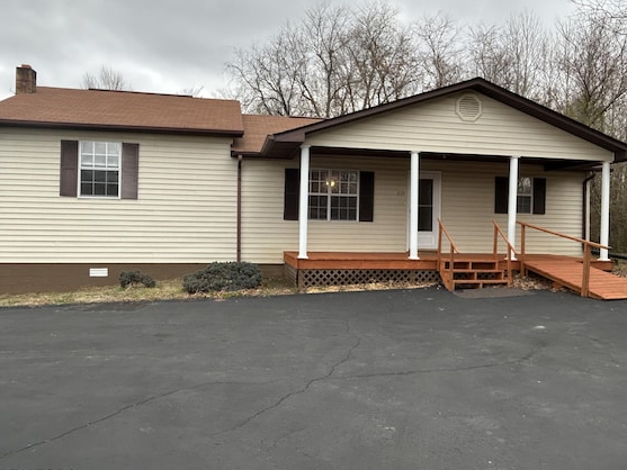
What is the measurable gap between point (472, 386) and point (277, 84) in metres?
24.1

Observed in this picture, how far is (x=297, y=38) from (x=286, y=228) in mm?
17596

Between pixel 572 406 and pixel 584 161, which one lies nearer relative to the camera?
pixel 572 406

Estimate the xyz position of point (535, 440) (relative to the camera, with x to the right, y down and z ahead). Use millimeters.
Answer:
(1497, 1386, 3071)

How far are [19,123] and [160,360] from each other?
307 inches

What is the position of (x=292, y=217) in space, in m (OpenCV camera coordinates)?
(-0.53, -0.43, 11.37)

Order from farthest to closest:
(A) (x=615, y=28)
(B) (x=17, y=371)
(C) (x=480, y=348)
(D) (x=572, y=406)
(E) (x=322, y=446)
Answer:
(A) (x=615, y=28) → (C) (x=480, y=348) → (B) (x=17, y=371) → (D) (x=572, y=406) → (E) (x=322, y=446)

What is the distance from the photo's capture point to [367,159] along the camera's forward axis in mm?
11556

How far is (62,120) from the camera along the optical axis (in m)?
10.1

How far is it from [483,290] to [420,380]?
5.49 m

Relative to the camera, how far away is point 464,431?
3.21 m

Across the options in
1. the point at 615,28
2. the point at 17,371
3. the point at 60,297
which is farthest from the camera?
the point at 615,28

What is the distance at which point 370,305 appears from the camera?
26.2 feet

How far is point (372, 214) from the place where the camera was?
11642mm

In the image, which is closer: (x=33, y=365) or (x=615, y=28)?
(x=33, y=365)

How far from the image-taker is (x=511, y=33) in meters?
22.2

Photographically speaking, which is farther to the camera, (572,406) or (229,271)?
(229,271)

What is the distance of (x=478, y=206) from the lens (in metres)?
12.1

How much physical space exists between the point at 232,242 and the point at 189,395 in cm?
741

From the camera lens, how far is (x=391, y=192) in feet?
38.5

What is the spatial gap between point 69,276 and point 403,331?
26.7 ft

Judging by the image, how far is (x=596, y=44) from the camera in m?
18.9

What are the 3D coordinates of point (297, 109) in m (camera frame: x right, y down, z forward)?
(-0.88, -7.09, 25.83)
